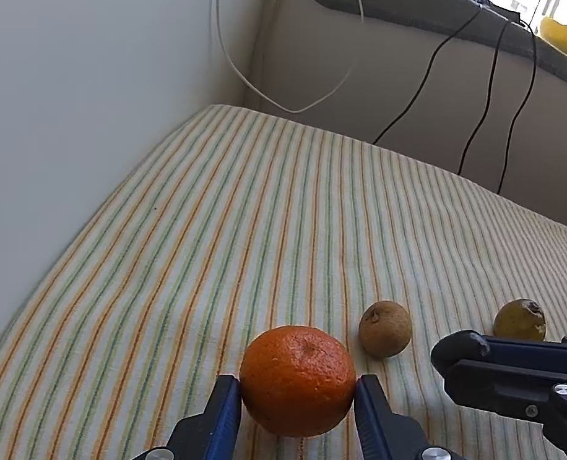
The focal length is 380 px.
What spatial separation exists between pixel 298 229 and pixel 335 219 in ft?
0.099

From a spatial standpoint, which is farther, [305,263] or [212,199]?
[212,199]

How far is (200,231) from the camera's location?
0.690 ft

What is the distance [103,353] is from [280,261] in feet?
0.343

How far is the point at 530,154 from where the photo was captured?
0.485m

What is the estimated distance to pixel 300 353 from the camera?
4.36 inches

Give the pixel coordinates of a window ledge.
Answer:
(429, 10)

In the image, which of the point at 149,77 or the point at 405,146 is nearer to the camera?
the point at 149,77

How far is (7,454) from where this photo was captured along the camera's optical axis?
93mm

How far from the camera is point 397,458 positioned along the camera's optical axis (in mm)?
69

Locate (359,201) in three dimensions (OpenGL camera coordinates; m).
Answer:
(0.055, 0.022, -0.272)

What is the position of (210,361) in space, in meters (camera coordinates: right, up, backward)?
(-0.031, -0.053, -0.147)

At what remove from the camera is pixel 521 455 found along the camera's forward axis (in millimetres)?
133

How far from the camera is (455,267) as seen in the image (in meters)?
0.242

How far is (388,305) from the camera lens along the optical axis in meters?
0.170

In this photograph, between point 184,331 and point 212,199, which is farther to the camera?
point 212,199

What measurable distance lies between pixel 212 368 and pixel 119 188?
14.0cm
